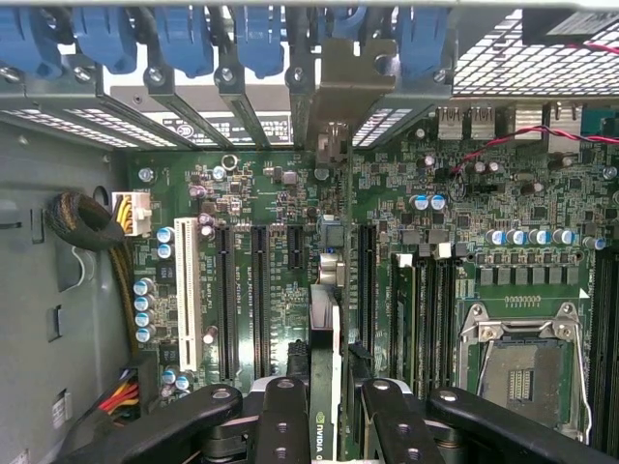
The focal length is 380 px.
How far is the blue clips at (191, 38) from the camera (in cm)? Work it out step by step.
True size ≈ 1.3 cm
Edges: (161, 45), (209, 35)
Apparent size = √((209 − 161)² + (45 − 35)²) = 49 px
Depth = focal length × true size / apparent size = 380 × 1.3 / 49 = 10.1 cm
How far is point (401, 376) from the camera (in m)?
0.227
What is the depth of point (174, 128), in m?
0.161
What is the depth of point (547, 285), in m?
0.227
